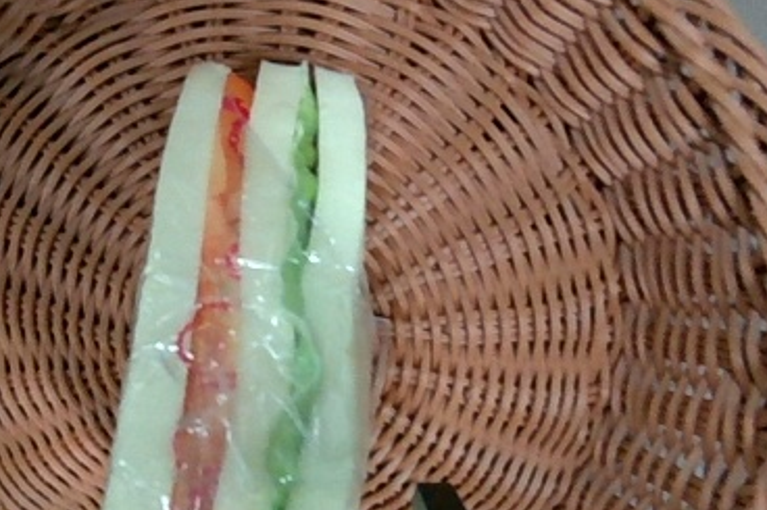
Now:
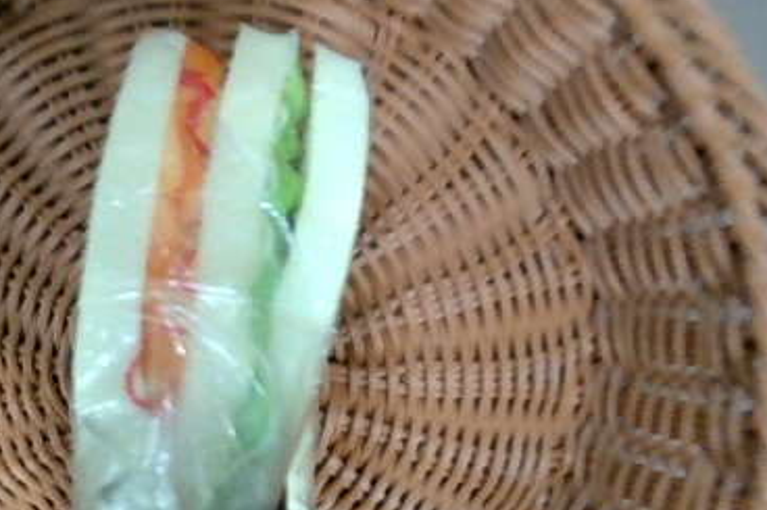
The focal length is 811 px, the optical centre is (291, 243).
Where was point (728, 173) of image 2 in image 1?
[726, 115]
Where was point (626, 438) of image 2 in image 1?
[656, 369]
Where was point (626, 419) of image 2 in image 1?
[655, 352]
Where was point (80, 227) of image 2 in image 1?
[141, 215]
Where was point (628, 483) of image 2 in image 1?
[661, 411]
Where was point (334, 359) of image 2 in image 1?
[381, 314]
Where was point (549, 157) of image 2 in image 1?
[563, 114]
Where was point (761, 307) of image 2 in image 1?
out of view
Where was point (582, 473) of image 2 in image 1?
[619, 405]
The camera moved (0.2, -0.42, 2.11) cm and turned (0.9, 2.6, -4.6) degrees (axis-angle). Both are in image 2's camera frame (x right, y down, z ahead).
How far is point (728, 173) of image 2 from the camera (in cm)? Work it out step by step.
Same point in image 1: (726, 115)
Lens distortion: small
With the camera's turn undone = (726, 115) rotated by (-0.9, -2.6, 4.6) degrees = (687, 164)
Parallax in x = 687 − 728 = -41 px
Pixels from centre = 687 − 291 = 396 px
Depth = (focal length × move right − pixels from centre × move ahead) ÷ parallax = (811 × 0.2 − 396 × 2.11) ÷ (-41) = (162.2 − 835.56) ÷ (-41) = -673.36 ÷ (-41) = 16.4 cm
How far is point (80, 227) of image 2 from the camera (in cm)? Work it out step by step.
Same point in image 1: (141, 215)
Lens distortion: small
With the camera's turn undone = (141, 215) rotated by (-0.9, -2.6, 4.6) degrees = (105, 214)
Parallax in x = 105 − 80 = 25 px
Pixels from centre = 105 − 291 = -186 px
Depth = (focal length × move right − pixels from centre × move ahead) ÷ parallax = (811 × 0.2 − (-186) × 2.11) ÷ 25 = (162.2 − (-392.46)) ÷ 25 = 554.66 ÷ 25 = 22.2 cm
